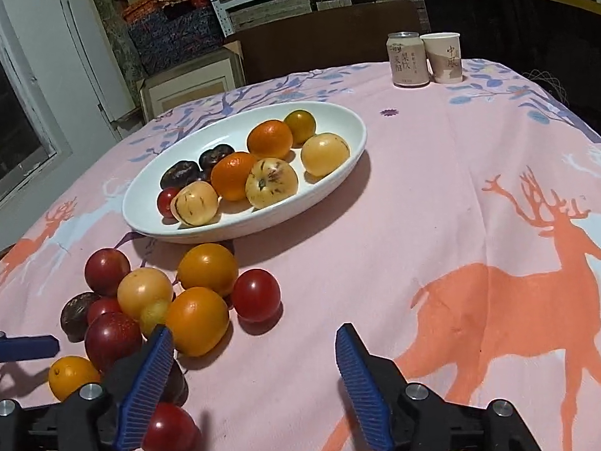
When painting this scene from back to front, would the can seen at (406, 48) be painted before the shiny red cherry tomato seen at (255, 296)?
yes
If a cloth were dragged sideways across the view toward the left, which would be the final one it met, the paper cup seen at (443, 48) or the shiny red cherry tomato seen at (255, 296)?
the shiny red cherry tomato
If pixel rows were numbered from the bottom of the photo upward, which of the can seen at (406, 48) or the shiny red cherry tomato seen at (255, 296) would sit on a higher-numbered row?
the can
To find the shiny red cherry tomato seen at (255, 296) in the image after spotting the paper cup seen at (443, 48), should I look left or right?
left
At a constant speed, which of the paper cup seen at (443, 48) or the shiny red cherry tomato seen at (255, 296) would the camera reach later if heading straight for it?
the paper cup
